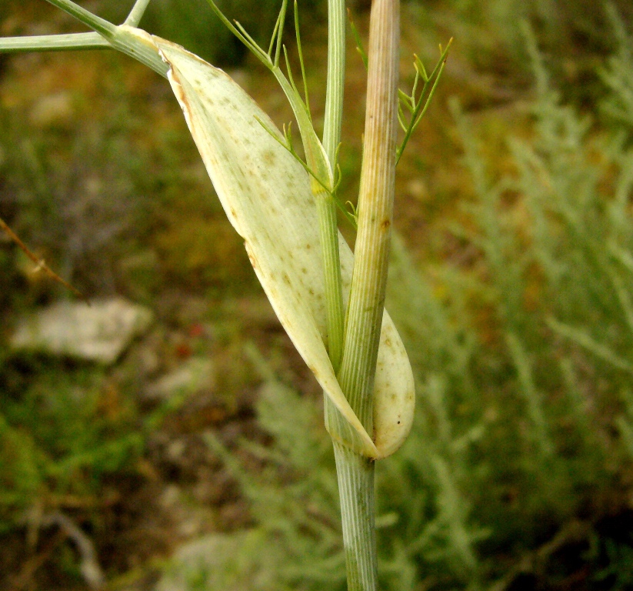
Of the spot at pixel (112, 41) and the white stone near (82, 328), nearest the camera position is the spot at pixel (112, 41).
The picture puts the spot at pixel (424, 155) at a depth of 120 centimeters.
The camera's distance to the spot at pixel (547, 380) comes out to 79 centimeters.
